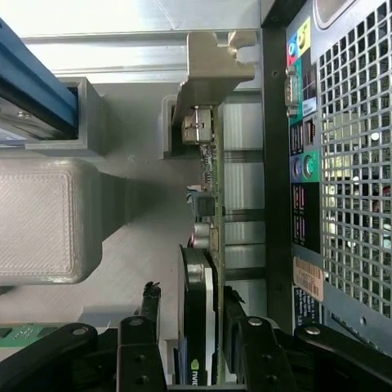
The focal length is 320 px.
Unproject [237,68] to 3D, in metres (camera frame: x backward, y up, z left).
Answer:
(-0.092, 0.036, -0.011)

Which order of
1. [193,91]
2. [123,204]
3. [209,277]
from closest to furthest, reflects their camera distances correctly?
[193,91], [209,277], [123,204]

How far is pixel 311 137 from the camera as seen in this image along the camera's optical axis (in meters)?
0.173

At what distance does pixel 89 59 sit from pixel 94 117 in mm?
54

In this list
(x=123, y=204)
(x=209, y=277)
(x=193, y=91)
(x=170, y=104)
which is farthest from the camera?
(x=123, y=204)

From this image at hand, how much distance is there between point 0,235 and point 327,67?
15.2cm

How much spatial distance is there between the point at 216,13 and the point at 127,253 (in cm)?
16.9

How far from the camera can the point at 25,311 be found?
20.3 centimetres

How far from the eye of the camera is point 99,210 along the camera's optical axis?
0.270 feet

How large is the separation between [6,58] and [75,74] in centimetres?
12.0

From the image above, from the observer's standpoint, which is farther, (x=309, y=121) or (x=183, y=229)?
(x=183, y=229)

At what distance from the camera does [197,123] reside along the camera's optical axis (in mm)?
134

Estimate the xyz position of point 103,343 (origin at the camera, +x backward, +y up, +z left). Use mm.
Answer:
(-96, -45, 28)

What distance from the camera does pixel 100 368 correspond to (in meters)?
0.092

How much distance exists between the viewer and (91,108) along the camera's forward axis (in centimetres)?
17.7

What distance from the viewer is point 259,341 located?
92 millimetres

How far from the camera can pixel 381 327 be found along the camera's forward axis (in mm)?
121

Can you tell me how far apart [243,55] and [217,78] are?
0.139 metres

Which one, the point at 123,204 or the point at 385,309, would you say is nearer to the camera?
the point at 385,309

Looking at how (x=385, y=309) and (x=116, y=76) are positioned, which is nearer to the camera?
(x=385, y=309)

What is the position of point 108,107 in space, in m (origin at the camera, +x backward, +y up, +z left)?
(-0.205, 0.057, 0.057)

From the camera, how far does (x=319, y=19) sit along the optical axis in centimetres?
16.1

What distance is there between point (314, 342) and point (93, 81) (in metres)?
0.193
